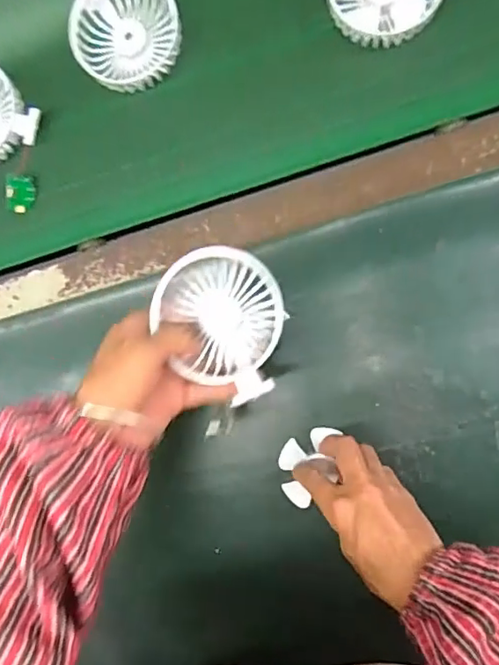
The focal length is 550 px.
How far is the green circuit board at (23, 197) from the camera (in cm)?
49.6
